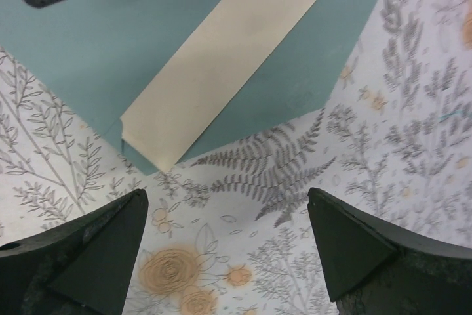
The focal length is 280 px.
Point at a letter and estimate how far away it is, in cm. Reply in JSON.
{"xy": [210, 79], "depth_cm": 17.1}
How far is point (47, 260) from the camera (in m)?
0.07
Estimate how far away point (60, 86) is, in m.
0.15
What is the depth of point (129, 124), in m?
0.17
